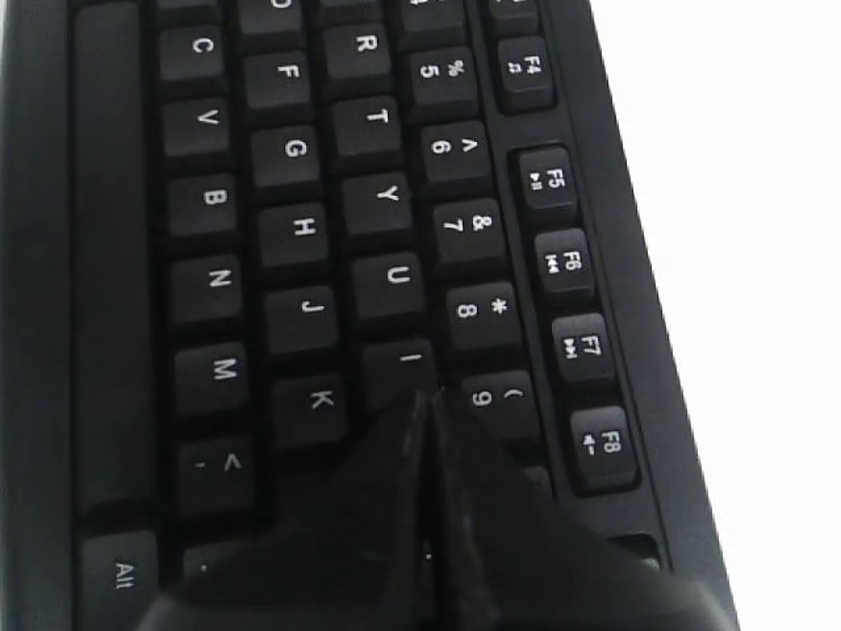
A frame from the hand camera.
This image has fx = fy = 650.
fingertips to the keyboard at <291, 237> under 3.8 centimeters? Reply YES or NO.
NO
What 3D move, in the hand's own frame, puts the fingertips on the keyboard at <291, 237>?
2.9 centimeters to the left, then 3.5 centimeters up, then 3.5 centimeters forward
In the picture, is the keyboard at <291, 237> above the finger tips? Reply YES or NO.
YES
